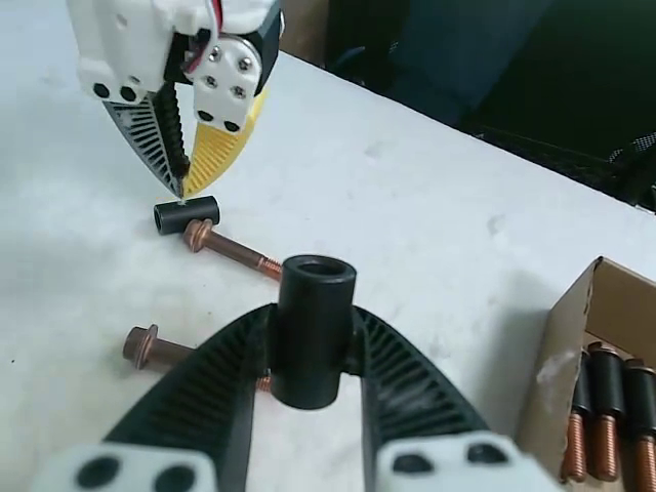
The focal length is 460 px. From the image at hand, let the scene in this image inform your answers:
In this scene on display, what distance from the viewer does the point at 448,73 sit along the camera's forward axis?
420 mm

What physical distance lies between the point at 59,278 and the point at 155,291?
46 millimetres

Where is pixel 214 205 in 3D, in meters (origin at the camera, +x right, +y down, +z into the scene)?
(-0.062, -0.020, 0.269)

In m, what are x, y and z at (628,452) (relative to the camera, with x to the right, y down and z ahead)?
(0.148, 0.103, 0.225)

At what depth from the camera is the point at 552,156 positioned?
18.38 inches

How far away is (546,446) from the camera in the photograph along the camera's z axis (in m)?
0.18

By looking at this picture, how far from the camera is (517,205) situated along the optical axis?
1.185ft

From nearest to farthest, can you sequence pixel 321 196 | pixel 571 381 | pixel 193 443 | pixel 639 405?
pixel 193 443 < pixel 571 381 < pixel 639 405 < pixel 321 196

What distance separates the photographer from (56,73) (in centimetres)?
36.6

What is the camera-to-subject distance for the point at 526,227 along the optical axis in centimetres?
34.4

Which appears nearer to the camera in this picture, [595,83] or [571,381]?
[571,381]

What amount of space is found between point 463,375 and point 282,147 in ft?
0.68

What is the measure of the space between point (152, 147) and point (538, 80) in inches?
14.79

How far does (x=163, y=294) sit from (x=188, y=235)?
0.04 meters

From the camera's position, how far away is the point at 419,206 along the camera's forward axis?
336 millimetres

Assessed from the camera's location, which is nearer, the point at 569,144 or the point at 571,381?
the point at 571,381

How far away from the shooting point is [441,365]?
24.2 cm
